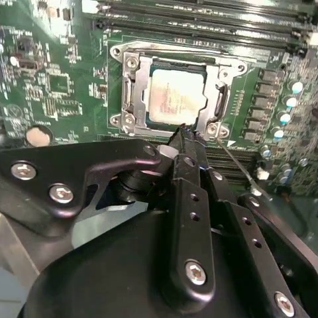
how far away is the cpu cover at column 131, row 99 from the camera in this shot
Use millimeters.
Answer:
approximately 209 mm
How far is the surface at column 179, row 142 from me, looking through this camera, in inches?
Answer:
approximately 6 in
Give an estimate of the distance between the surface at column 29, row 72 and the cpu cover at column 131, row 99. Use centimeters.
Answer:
approximately 8 cm
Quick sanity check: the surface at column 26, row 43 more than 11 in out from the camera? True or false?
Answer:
false
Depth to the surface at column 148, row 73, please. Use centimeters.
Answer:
approximately 19 cm
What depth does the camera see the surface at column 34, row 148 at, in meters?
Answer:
approximately 0.08 m
